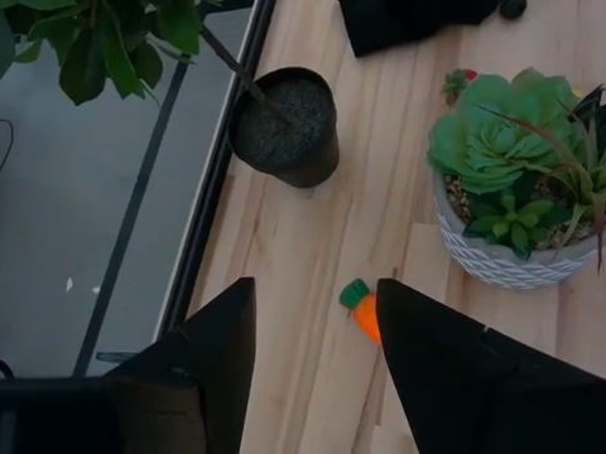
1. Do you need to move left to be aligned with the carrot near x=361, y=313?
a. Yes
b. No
b
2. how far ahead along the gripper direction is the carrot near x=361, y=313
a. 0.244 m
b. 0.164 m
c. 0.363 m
a
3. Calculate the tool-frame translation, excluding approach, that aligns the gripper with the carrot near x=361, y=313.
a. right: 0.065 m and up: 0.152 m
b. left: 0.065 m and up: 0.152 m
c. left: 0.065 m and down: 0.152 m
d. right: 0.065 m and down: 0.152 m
d
